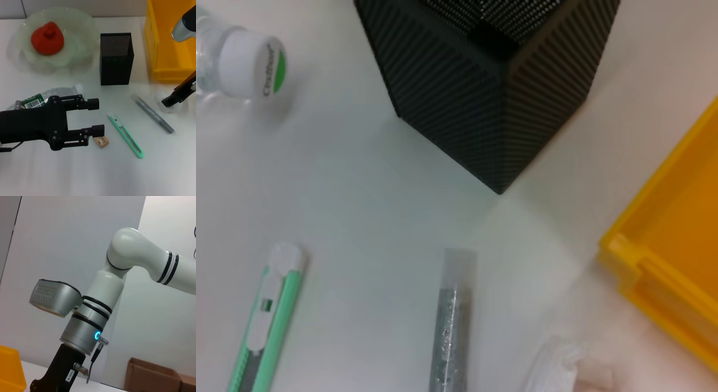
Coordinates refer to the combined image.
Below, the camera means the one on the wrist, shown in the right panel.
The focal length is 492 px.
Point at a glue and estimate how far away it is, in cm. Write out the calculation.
Location: (449, 334)
Edges: (435, 320), (470, 323)
Apparent size = √((470 − 435)² + (323 − 320)²) = 35 px
Actual size ≈ 1.5 cm
Depth = focal length × actual size / apparent size = 492 × 1.5 / 35 = 21.1 cm
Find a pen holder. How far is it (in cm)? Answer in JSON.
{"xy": [482, 75], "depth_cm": 15.9}
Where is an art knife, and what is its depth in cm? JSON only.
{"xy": [265, 327], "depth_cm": 22.2}
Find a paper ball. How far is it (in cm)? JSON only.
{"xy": [559, 368], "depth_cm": 20.7}
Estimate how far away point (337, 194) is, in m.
0.24
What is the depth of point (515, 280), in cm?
22.6
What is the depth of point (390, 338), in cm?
22.0
